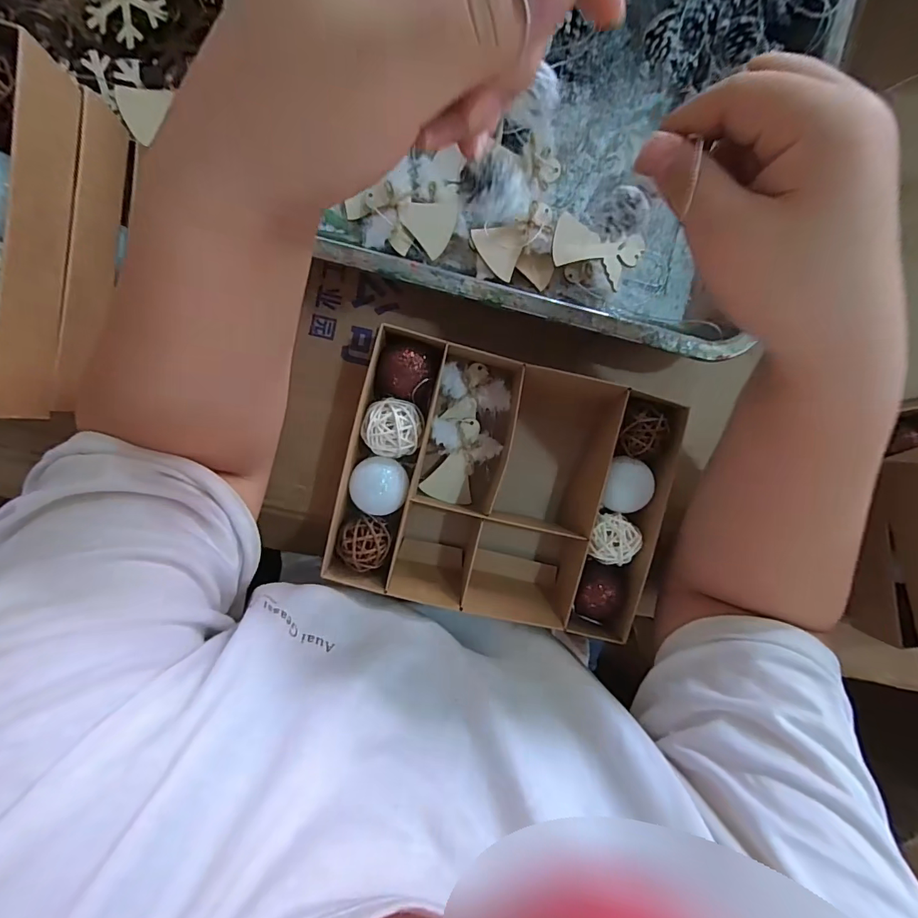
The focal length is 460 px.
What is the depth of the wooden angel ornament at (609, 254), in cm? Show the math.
Edge pixels: (553, 236), (637, 263)
Real size ≈ 5.9 cm
Size in the image = √((637 − 553)² + (263 − 236)²) = 88 px
Distance = focal length × real size / size in the image = 460 × 5.9 / 88 = 30.8 cm
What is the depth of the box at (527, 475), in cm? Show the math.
Edge pixels: (346, 452), (660, 532)
Real size ≈ 21.9 cm
Size in the image = √((660 − 346)² + (532 − 452)²) = 324 px
Distance = focal length × real size / size in the image = 460 × 21.9 / 324 = 31.1 cm
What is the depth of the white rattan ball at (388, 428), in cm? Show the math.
Edge pixels: (360, 428), (423, 428)
Real size ≈ 4.2 cm
Size in the image = 423 − 360 = 63 px
Distance = focal length × real size / size in the image = 460 × 4.2 / 63 = 30.7 cm
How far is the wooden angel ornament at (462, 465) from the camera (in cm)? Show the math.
Edge pixels: (478, 422), (437, 501)
Real size ≈ 6.1 cm
Size in the image = √((478 − 437)² + (501 − 422)²) = 89 px
Distance = focal length × real size / size in the image = 460 × 6.1 / 89 = 31.5 cm
